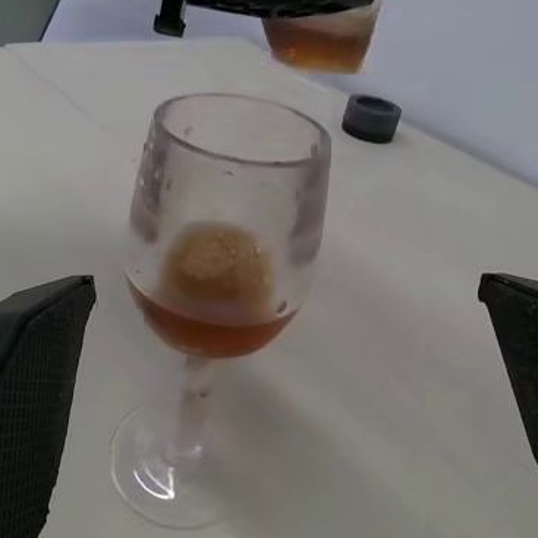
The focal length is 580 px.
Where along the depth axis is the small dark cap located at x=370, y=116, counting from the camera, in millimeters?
647 mm.

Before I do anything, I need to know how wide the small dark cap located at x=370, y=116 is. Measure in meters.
0.061 m.

